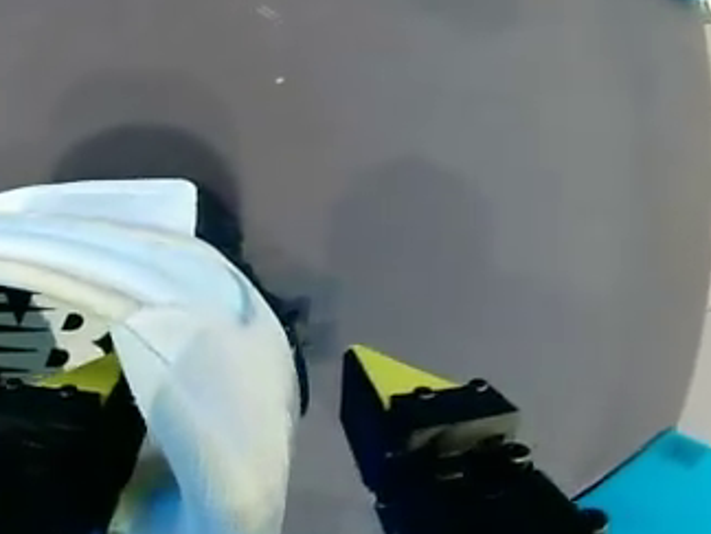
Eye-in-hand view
Prompt: I need the actual distance from point (604, 212) to point (306, 5), not the on-screen one. I need it in m. Number only.
Response: 0.210

Prompt: does point (119, 150) sit closer to the lens than point (604, 212) does
Response: Yes

Prompt: how far away is point (91, 141) from point (424, 148)
I need it in m. Number only.
Response: 0.132

Prompt: Identify whichever of point (551, 227) and point (306, 5) lies farther from the camera.
Response: point (551, 227)

